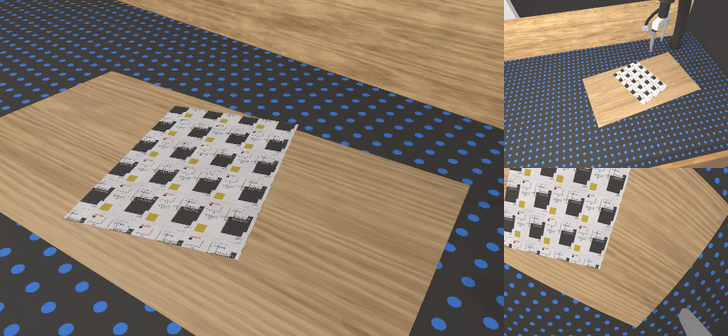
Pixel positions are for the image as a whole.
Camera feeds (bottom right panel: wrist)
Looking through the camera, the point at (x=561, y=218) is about 340mm away.
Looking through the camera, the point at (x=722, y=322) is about 1426mm away.
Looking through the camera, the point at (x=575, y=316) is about 433mm away.
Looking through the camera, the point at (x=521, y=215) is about 327mm away.
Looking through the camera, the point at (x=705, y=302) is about 472mm away.
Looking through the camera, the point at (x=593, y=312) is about 435mm away.
